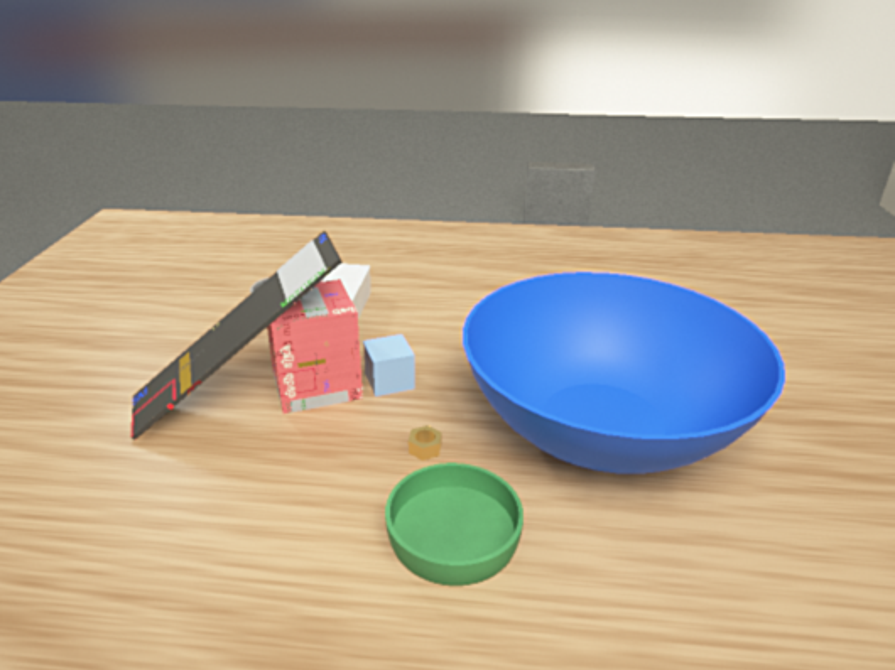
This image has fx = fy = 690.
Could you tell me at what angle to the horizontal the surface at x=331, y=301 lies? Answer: roughly 0°
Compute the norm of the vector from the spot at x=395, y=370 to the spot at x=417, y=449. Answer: roughly 2.8 inches
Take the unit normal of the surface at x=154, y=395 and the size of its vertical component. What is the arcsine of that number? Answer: roughly 54°
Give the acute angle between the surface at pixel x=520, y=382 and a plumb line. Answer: roughly 51°
